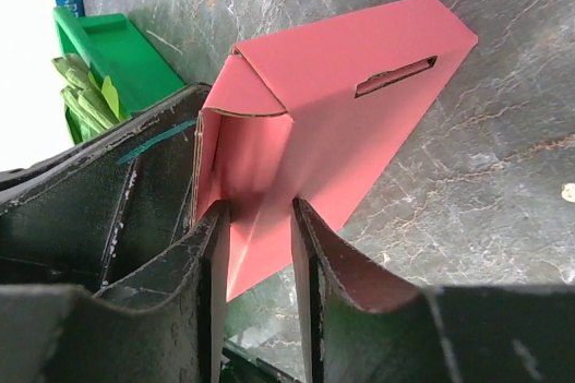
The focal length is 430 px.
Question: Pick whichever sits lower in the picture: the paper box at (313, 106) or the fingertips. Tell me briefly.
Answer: In the picture, the fingertips appear lower than the paper box at (313, 106).

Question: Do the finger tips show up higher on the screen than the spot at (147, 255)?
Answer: Yes.

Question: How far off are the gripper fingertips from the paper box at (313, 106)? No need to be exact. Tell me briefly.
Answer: Straight-line range from the fingertips to the paper box at (313, 106): 5 cm.

